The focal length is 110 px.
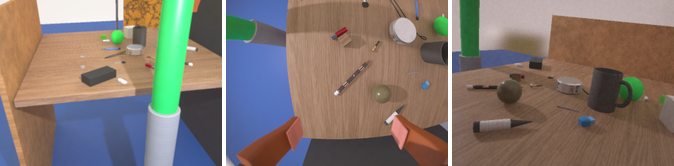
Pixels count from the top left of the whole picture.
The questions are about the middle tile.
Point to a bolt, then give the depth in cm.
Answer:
(375,46), 28.8 cm

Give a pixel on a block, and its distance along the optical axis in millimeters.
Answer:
(345, 40), 272 millimeters

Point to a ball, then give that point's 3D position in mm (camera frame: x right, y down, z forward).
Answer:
[382, 93], at (119, 28, 272)

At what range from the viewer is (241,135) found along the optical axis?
4.602 ft

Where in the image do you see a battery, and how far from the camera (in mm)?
[339, 33], 281 mm

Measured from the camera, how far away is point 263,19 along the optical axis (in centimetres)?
94.8

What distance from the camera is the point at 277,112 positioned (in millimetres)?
1195

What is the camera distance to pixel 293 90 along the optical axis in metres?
0.340

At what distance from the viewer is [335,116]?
35.3cm

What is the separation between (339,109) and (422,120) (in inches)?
14.12

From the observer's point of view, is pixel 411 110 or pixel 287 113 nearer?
pixel 411 110

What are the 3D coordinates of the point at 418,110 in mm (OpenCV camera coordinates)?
(318, 104, 334)

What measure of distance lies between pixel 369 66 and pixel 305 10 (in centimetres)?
26.4

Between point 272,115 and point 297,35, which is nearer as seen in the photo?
point 297,35

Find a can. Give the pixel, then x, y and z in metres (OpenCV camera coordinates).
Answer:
(403, 30), at (0.183, -0.151, 0.247)

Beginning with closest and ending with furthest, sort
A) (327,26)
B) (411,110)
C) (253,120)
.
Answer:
(327,26) → (411,110) → (253,120)

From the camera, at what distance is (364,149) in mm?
454

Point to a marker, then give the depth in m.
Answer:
(392, 115), 0.330 m

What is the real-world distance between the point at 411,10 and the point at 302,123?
564mm

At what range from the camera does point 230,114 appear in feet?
4.297

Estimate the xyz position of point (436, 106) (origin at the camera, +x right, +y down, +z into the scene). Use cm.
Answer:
(42.8, 9.4, 32.6)

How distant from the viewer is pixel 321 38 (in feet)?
0.985

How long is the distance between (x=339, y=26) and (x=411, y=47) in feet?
0.778
